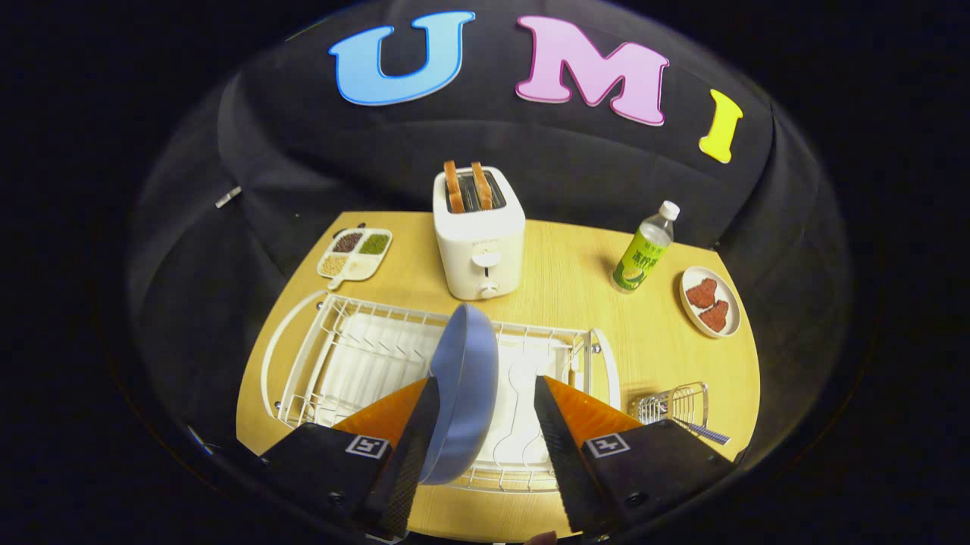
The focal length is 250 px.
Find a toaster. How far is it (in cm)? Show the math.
Position in the image: (480, 233)
Opposite edges: (437, 237), (525, 228)
Apparent size = √((525 - 437)² + (237 - 228)²) = 88 px
Real size ≈ 11.1 cm
Depth = focal length · real size / apparent size = 250 · 11.1 / 88 = 31.5 cm
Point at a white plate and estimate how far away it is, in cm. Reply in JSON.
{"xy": [692, 277], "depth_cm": 43.4}
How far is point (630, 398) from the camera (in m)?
0.299
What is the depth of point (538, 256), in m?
0.489
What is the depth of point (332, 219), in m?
0.642
